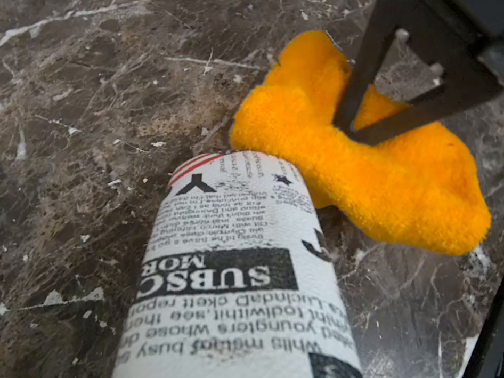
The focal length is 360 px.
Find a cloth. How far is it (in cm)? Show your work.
Pixel: (382, 174)
Edges: (265, 80), (478, 245)
Size in the image = sqrt((478 - 265)^2 + (245 - 80)^2) = 269 px
Physical size ≈ 13.2 cm
Distance = focal length * physical size / size in the image = 360 * 13.2 / 269 = 17.7 cm
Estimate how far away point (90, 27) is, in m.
0.302
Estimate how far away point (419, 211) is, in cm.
17.2
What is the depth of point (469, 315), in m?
0.238
